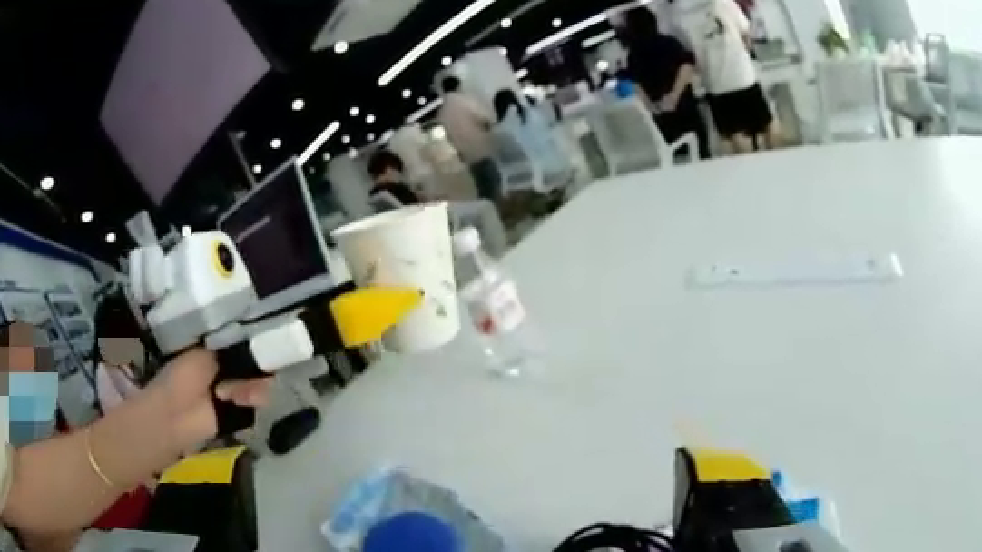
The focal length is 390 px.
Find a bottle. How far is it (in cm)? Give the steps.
Location: (487, 289)
Opposite edges: (469, 311), (516, 291)
Size in pixels = sqrt((516 - 469)^2 + (311 - 291)^2) = 51 px
True size ≈ 5.4 cm
Distance = focal length * true size / size in pixels = 390 * 5.4 / 51 = 41.3 cm
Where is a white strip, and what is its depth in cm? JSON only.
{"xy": [411, 57], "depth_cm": 426.0}
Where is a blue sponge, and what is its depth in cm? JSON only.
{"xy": [411, 549], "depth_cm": 25.2}
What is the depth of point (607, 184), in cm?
102.0
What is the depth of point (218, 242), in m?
0.212
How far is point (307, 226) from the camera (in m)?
0.640
